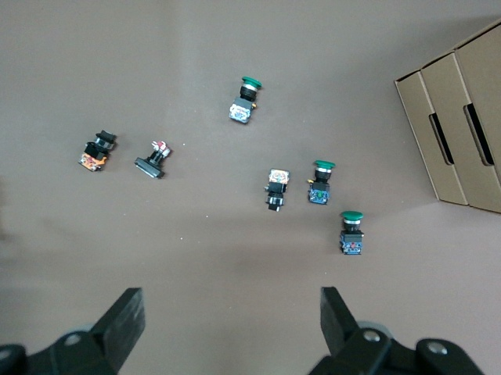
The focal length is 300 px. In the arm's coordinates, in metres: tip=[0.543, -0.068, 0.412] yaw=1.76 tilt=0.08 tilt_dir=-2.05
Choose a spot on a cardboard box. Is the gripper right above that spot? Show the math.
Cardboard box: pixel (451, 97)
Going straight down, the gripper lands at: (257, 204)
Error right in the picture ≈ 0.278 m
Error up in the picture ≈ 0.167 m
Picture right, in the arm's axes = (cos(yaw), sin(yaw)) = (cos(1.76), sin(1.76)) = (-0.188, 0.982)
Picture up, in the arm's axes = (-sin(yaw), cos(yaw)) = (-0.982, -0.188)
Move = error right × picture right + error up × picture up = 0.278 × (-0.188, 0.982) + 0.167 × (-0.982, -0.188) = (-0.216, 0.242) m
Target = tip + move = (0.543, -0.068) + (-0.216, 0.242) = (0.327, 0.174) m
Distance to move = √((-0.216)² + 0.242²) = 0.324 m
Lined up (within 0.02 m)? 0.324 ≥ 0.02, so no
